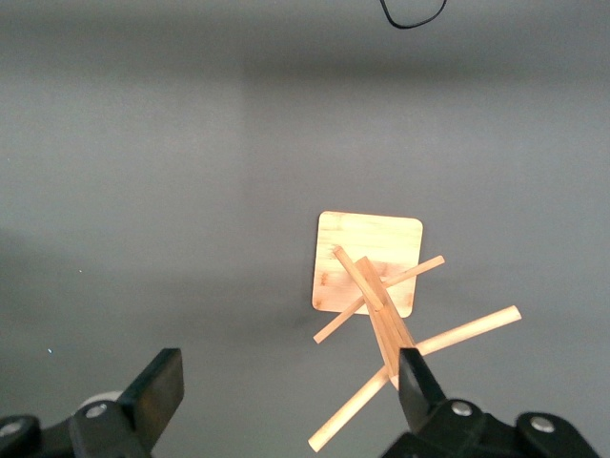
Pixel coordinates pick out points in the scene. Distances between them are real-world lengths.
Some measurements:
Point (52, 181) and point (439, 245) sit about 63.5 centimetres from each other.
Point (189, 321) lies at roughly 61.9 centimetres from the camera.
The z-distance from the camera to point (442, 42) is 55.1 centimetres.
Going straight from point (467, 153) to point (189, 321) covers 52.7 centimetres.
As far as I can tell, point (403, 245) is 58.6 centimetres from the camera.
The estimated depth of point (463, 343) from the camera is 61.5 centimetres.
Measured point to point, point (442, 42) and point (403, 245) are 31.3 centimetres apart.
